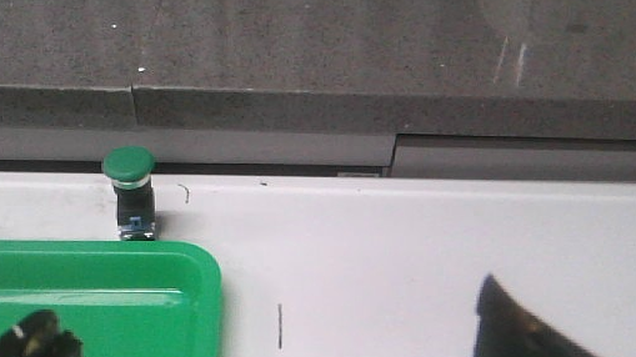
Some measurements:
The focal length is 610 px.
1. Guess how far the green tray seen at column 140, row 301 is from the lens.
about 451 mm
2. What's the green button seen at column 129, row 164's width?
about 37 mm
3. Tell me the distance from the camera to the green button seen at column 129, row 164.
about 457 mm
